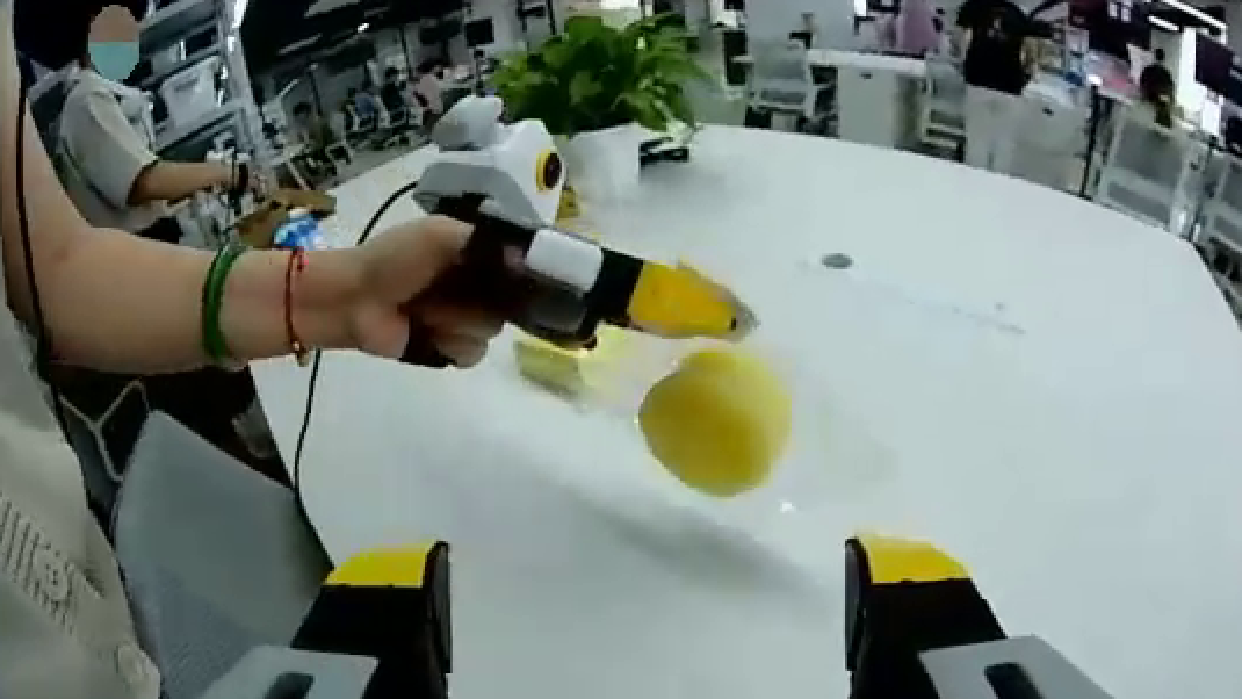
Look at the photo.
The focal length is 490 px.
1. Is it correct to say that the potted plant sits nearer to the camera than the yellow ball?
No
2. In standard image coordinates, where y grows downward, which of the potted plant or the yellow ball has the larger y value?
The yellow ball
3. Which of the yellow ball or the potted plant sits with a smaller gap to the image's upper border?
The potted plant
